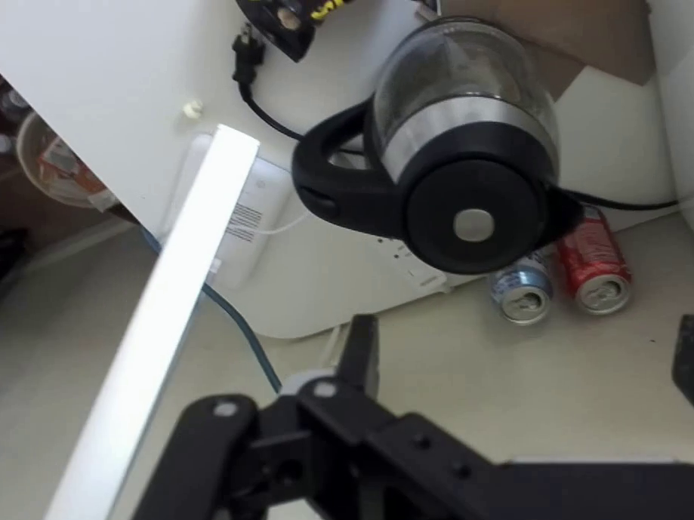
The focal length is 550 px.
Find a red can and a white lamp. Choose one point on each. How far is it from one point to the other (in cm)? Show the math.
Red can: pixel (591, 260), depth ≈ 55.4 cm
White lamp: pixel (153, 324), depth ≈ 38.4 cm
Difference in the image plane ≈ 35.9 cm
Depth difference = 55.4 − 38.4 = 17.0 cm
Straight-line distance = √(difference in the image plane² + depth difference²) = √(35.9² + 17.0²) = 39.7 cm
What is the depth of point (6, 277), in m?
1.513
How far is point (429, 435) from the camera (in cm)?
9.3
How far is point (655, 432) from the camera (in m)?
0.462
